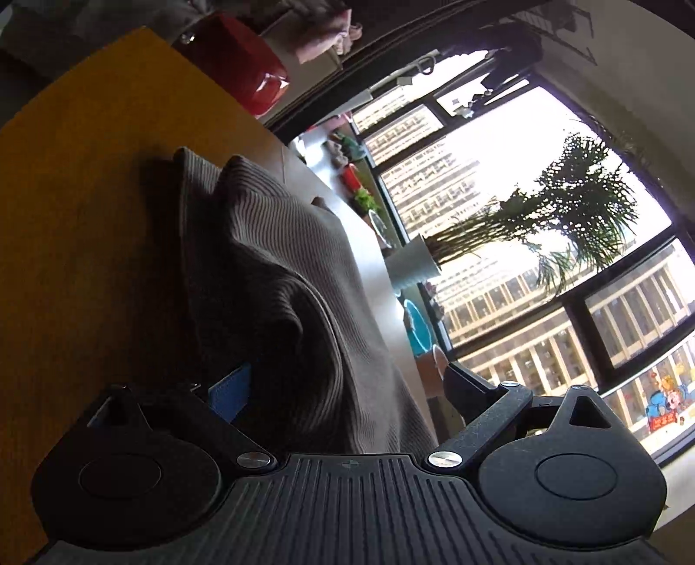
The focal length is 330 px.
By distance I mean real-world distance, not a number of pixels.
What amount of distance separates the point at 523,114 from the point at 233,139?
10.157 feet

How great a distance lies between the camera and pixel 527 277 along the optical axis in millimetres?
2014

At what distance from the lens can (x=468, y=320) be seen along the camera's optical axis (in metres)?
2.187

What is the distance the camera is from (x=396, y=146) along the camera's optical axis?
3198 millimetres

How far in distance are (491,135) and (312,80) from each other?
2.415m

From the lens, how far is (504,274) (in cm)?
212.3

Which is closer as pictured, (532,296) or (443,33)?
(443,33)

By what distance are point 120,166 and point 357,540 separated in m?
0.223

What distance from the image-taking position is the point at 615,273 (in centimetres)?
160.9

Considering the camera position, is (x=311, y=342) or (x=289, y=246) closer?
(x=311, y=342)

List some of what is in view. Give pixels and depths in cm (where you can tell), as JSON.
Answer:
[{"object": "window", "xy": [521, 183]}, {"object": "garment", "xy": [278, 278], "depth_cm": 16.3}]

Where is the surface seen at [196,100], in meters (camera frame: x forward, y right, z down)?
(0.272, -0.158, -0.195)

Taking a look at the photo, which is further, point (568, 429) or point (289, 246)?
point (289, 246)

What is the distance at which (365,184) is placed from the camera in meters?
2.997

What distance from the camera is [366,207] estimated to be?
263.2cm

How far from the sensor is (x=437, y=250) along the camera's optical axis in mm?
2112

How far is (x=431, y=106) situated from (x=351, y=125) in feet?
3.390

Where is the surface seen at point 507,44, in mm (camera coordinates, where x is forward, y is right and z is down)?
(2028, 1408, -2150)
